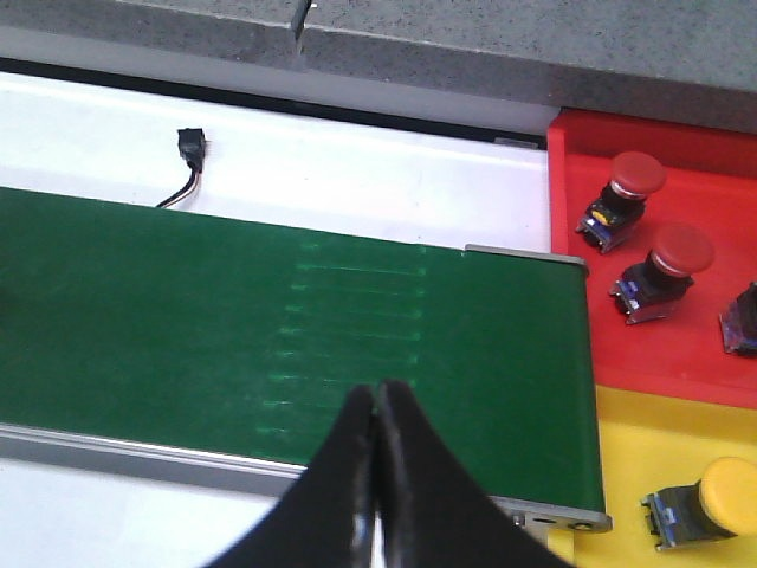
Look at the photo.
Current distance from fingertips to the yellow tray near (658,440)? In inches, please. 12.7 in
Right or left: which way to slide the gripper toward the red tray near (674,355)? Right
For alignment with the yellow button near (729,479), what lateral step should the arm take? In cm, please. 17.1 cm right
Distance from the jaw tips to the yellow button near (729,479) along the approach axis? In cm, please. 13.8 cm
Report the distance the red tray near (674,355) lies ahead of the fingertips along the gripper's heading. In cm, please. 26.6 cm
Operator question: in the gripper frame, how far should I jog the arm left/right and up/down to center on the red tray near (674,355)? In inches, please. 8.0 in right; 5.1 in down
